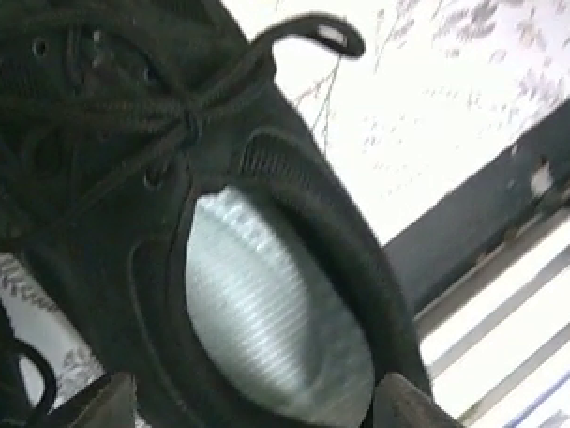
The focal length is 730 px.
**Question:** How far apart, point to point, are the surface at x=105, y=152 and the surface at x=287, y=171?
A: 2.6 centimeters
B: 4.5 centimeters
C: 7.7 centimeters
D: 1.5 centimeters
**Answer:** B: 4.5 centimeters

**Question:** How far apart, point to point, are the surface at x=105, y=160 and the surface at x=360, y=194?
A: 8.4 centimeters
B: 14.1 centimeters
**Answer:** B: 14.1 centimeters

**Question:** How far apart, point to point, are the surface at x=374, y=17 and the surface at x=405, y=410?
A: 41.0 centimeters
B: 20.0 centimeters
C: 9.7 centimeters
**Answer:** B: 20.0 centimeters

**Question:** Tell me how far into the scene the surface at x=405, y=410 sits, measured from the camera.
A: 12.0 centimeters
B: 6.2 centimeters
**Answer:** A: 12.0 centimeters

